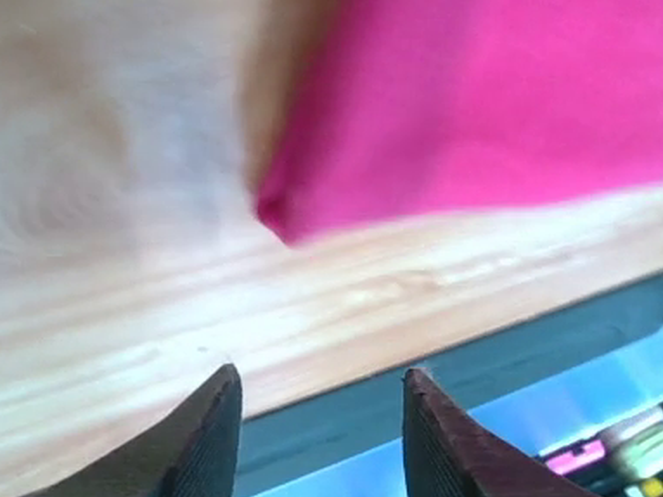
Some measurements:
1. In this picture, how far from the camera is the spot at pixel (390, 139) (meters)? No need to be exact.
0.14 m
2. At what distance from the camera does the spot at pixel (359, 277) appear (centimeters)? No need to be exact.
22 cm
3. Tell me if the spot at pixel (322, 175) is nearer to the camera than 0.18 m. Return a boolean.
true
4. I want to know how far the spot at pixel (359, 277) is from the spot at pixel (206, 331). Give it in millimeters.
52 mm
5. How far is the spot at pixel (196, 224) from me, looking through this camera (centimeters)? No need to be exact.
16 cm
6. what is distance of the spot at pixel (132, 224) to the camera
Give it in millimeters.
148 mm
